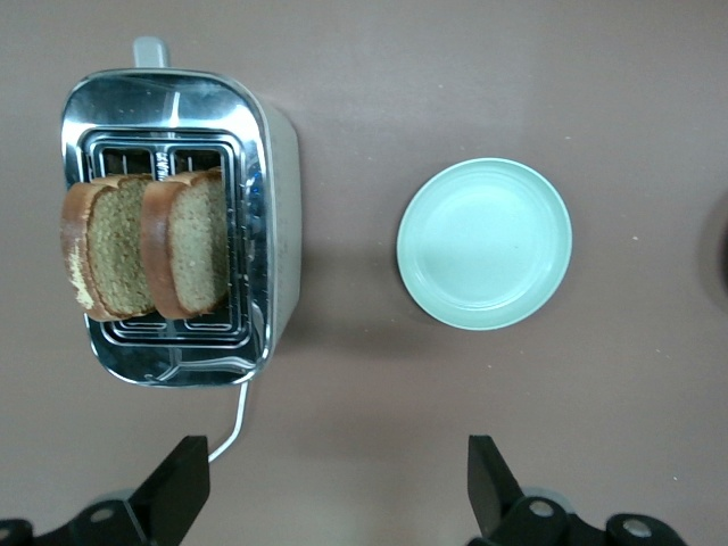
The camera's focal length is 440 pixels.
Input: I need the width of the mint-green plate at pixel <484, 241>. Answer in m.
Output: 0.199
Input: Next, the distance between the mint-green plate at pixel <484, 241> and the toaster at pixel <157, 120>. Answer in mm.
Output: 360
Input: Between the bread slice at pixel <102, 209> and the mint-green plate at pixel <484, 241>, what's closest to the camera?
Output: bread slice
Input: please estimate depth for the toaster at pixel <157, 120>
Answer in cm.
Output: 31.1
